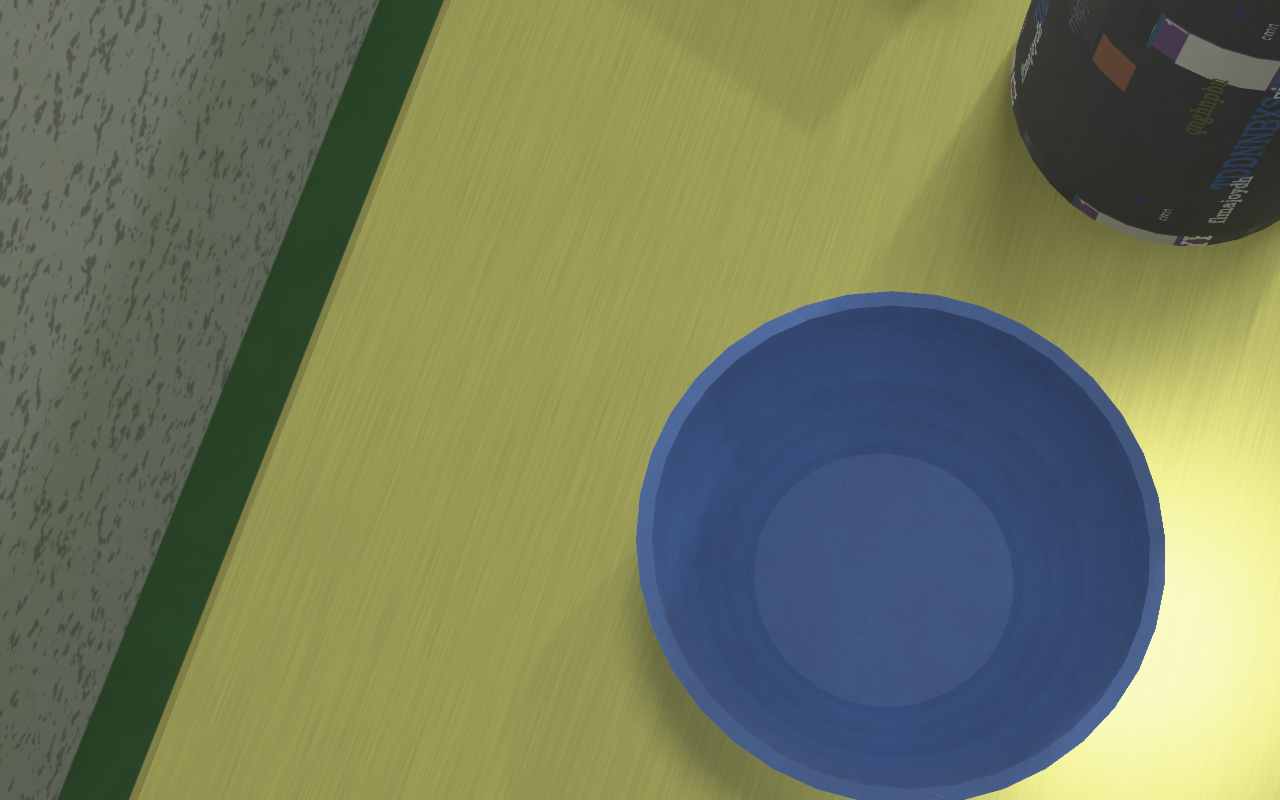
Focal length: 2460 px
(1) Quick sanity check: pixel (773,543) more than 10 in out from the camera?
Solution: yes
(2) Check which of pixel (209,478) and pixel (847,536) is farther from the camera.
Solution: pixel (209,478)
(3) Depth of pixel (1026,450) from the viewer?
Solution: ~19.3 in
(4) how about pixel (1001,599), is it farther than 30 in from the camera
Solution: no
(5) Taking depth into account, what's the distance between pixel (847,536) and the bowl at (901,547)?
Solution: ~0.4 in
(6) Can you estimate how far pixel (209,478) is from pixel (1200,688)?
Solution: ~32.6 in
